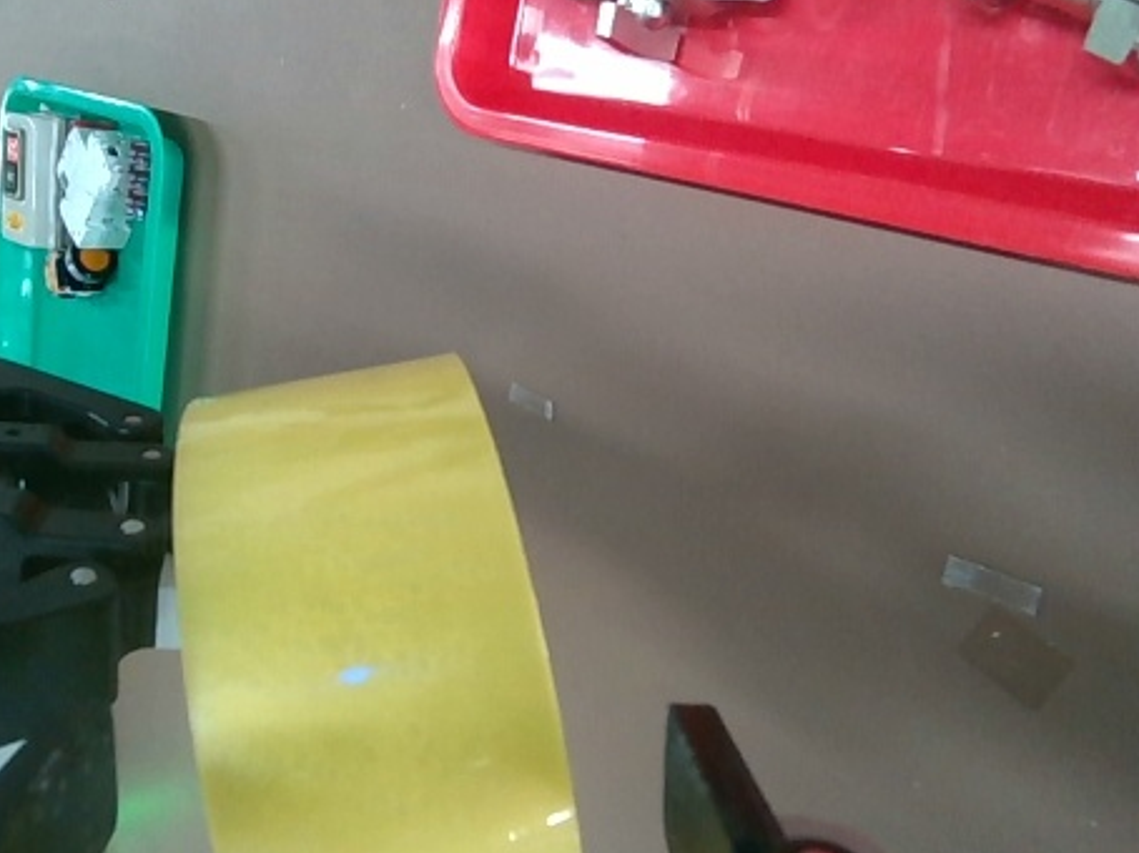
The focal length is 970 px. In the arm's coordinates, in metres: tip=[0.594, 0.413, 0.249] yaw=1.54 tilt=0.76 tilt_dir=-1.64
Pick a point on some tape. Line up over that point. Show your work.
Tape: pixel (385, 766)
Going straight down, the gripper lands at: (432, 714)
Gap right in the image: about -0.005 m
Gap up in the image: about -0.009 m
Image right, in the arm's axes = (cos(yaw), sin(yaw)) = (cos(1.54), sin(1.54)) = (0.031, 1.000)
Image up, in the arm's axes = (-sin(yaw), cos(yaw)) = (-1.000, 0.031)
Move = gap right * image right + gap up * image up = -0.005 * (0.031, 1.000) + (-0.009) * (-1.000, 0.031) = (0.009, -0.005) m
Goal = tip + move = (0.594, 0.413) + (0.009, -0.005) = (0.603, 0.408) m
Distance to move = sqrt(0.009^2 + (-0.005)^2) = 0.010 m
Lined up before moving (within 0.02 m)? 0.010 < 0.02, so yes
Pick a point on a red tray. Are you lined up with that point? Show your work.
Red tray: pixel (874, 96)
Going straight down, the gripper lands at: (432, 714)
Gap right in the image: about -0.018 m, ignoring height (the point only appears right of the landing spot because of the viewpoint)
Gap up in the image: about 0.141 m
Image right, in the arm's axes = (cos(yaw), sin(yaw)) = (cos(1.54), sin(1.54)) = (0.031, 1.000)
Image up, in the arm's axes = (-sin(yaw), cos(yaw)) = (-1.000, 0.031)
Move = gap right * image right + gap up * image up = -0.018 * (0.031, 1.000) + 0.141 * (-1.000, 0.031) = (-0.142, -0.014) m
Goal = tip + move = (0.594, 0.413) + (-0.142, -0.014) = (0.452, 0.399) m
Distance to move = sqrt((-0.142)^2 + (-0.014)^2) = 0.143 m
Lined up (within 0.02 m)? 0.143 >= 0.02, so no
